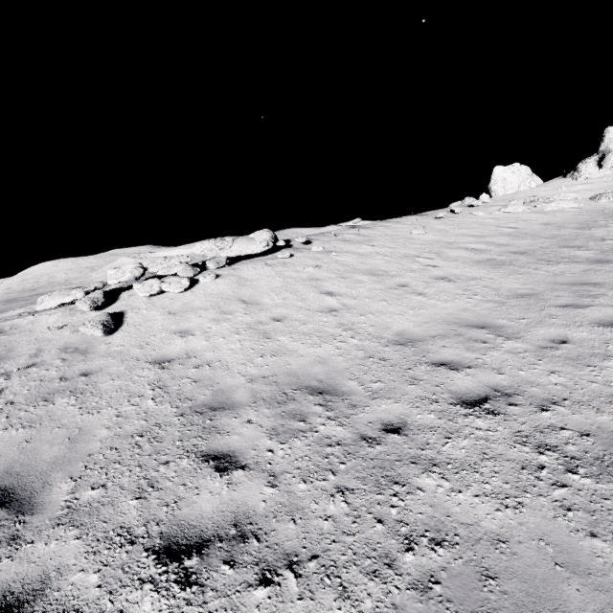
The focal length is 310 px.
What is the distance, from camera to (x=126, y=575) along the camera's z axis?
274 centimetres

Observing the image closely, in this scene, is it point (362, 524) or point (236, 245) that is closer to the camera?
point (362, 524)

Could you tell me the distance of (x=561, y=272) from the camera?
31.3ft

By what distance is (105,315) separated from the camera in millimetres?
8055

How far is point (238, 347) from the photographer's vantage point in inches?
264

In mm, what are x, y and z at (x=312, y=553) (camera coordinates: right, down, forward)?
(58, 2279, 2832)

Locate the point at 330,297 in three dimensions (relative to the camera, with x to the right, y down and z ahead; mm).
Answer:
(703, -262, 8828)

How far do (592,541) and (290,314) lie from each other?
6.30m

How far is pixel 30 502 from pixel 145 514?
56.6 inches

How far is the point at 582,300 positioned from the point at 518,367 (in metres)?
3.86

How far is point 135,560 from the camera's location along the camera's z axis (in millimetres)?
2848

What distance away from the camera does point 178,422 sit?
4.66m

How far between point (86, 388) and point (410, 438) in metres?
5.65

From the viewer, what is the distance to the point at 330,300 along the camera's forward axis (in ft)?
28.4

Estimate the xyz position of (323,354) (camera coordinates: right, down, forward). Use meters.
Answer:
(0.35, 1.00, 6.36)

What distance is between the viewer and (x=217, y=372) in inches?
236

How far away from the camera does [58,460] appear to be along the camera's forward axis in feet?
13.4

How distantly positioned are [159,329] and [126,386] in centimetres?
222

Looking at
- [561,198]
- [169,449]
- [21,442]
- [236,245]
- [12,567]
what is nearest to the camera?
[12,567]

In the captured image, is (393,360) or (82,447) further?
(393,360)

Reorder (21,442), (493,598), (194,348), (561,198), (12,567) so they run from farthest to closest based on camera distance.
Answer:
(561,198) → (194,348) → (21,442) → (12,567) → (493,598)

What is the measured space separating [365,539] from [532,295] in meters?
7.91

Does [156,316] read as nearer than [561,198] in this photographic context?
Yes
